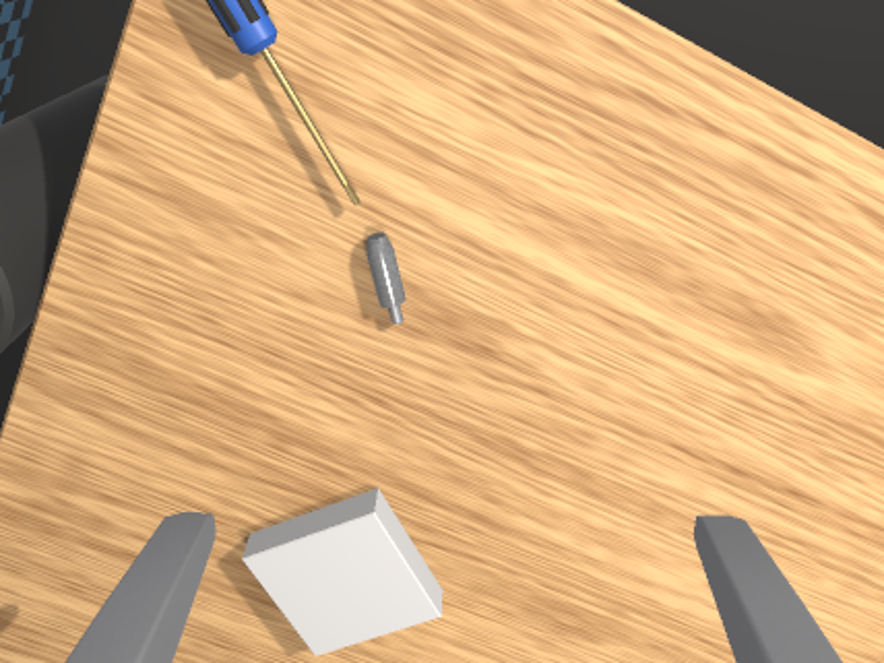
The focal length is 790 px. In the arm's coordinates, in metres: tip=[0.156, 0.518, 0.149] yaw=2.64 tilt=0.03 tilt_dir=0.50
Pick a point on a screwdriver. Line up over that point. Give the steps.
Screwdriver: pixel (246, 19)
Where the gripper would land: (463, 124)
Error right in the image ≈ -0.082 m
Error up in the image ≈ 0.043 m
Image right, in the arm's axes = (cos(yaw), sin(yaw)) = (cos(2.64), sin(2.64)) = (-0.877, 0.481)
Image up, in the arm's axes = (-sin(yaw), cos(yaw)) = (-0.481, -0.877)
Move = error right × image right + error up × image up = -0.082 × (-0.877, 0.481) + 0.043 × (-0.481, -0.877) = (0.051, -0.077) m
Goal = tip + move = (0.156, 0.518) + (0.051, -0.077) = (0.207, 0.441) m
Length of the move = √(0.051² + (-0.077)²) = 0.092 m
Lined up to begin with (within 0.02 m)? 0.092 ≥ 0.02, so no
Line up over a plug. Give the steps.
Plug: pixel (387, 275)
Where the gripper would land: (463, 124)
Error right in the image ≈ -0.032 m
Error up in the image ≈ -0.063 m
Image right, in the arm's axes = (cos(yaw), sin(yaw)) = (cos(2.64), sin(2.64)) = (-0.877, 0.481)
Image up, in the arm's axes = (-sin(yaw), cos(yaw)) = (-0.481, -0.877)
Move = error right × image right + error up × image up = -0.032 × (-0.877, 0.481) + (-0.063) × (-0.481, -0.877) = (0.058, 0.040) m
Goal = tip + move = (0.156, 0.518) + (0.058, 0.040) = (0.214, 0.558) m
Length of the move = √(0.058² + 0.040²) = 0.070 m
Lined up to begin with (within 0.02 m)? 0.070 ≥ 0.02, so no
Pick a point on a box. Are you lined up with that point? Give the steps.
Box: pixel (343, 573)
Where the gripper would land: (463, 124)
Error right in the image ≈ -0.060 m
Error up in the image ≈ -0.231 m
Image right, in the arm's axes = (cos(yaw), sin(yaw)) = (cos(2.64), sin(2.64)) = (-0.877, 0.481)
Image up, in the arm's axes = (-sin(yaw), cos(yaw)) = (-0.481, -0.877)
Move = error right × image right + error up × image up = -0.060 × (-0.877, 0.481) + (-0.231) × (-0.481, -0.877) = (0.164, 0.174) m
Goal = tip + move = (0.156, 0.518) + (0.164, 0.174) = (0.320, 0.692) m
Length of the move = √(0.164² + 0.174²) = 0.239 m
Lined up (within 0.02 m)? 0.239 ≥ 0.02, so no
